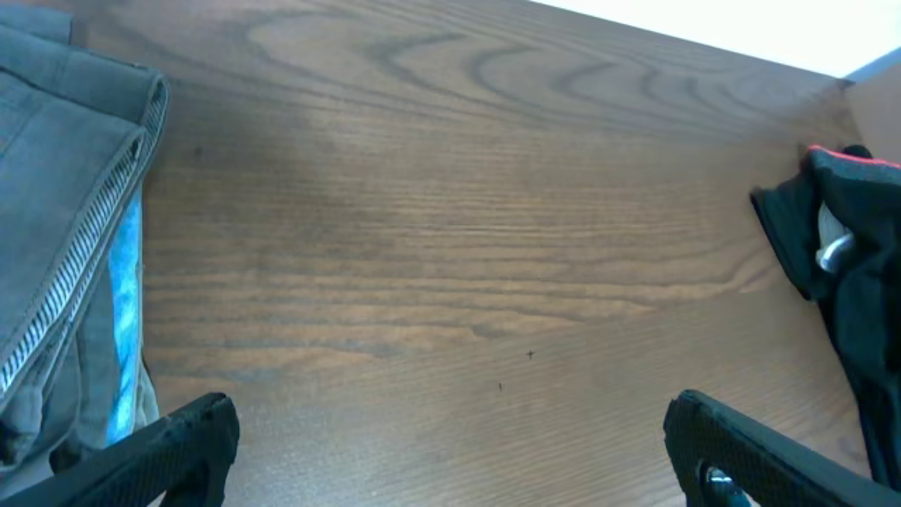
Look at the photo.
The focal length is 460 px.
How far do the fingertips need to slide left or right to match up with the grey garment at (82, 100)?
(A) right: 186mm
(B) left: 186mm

B

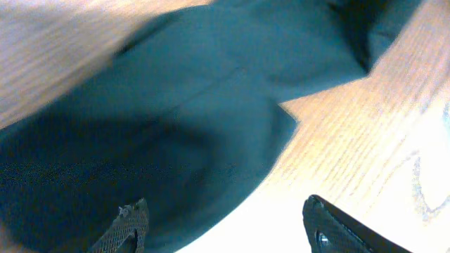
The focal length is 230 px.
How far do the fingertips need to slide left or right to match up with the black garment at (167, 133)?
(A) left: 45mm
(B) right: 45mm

A

